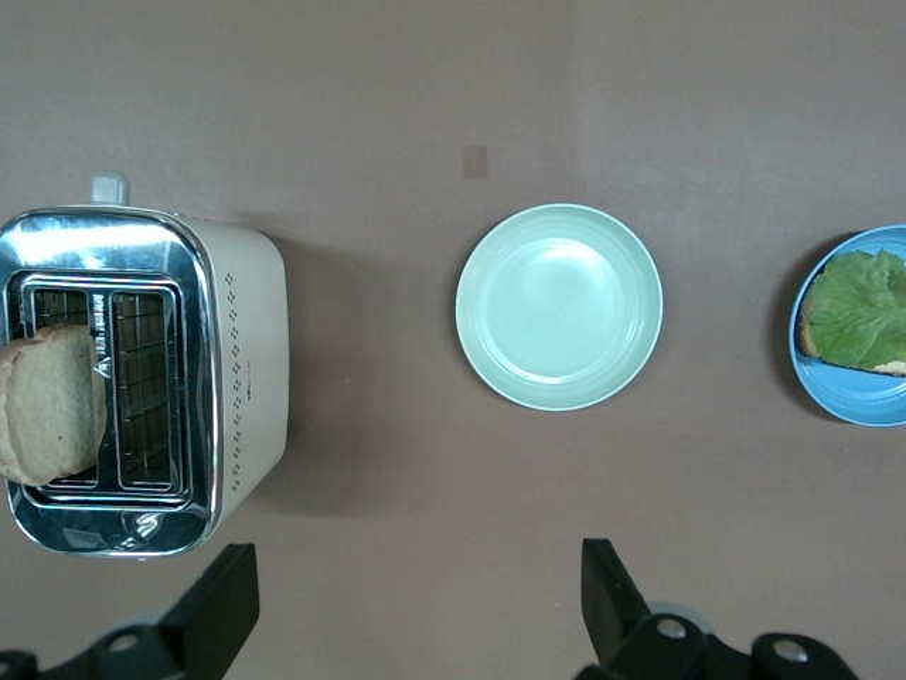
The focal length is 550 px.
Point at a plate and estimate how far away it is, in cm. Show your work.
Position in the image: (558, 293)
Opposite edges: (559, 204), (559, 410)
Size in pixels = 410 − 204 = 206 px
Actual size ≈ 20.0 cm
Distance = focal length × actual size / size in pixels = 550 × 20.0 / 206 = 53.4 cm
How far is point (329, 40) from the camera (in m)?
0.515
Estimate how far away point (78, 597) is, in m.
0.592
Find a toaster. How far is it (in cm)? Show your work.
Position in the image: (177, 296)
Opposite edges: (144, 208), (144, 557)
Size in pixels = 557 − 208 = 349 px
Actual size ≈ 24.9 cm
Distance = focal length × actual size / size in pixels = 550 × 24.9 / 349 = 39.2 cm
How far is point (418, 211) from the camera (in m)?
0.537
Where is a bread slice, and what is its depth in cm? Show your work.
Position in the image: (51, 390)
Opposite edges: (53, 326), (53, 479)
Size in pixels = 479 − 326 = 153 px
Actual size ≈ 10.2 cm
Distance = focal length × actual size / size in pixels = 550 × 10.2 / 153 = 36.7 cm
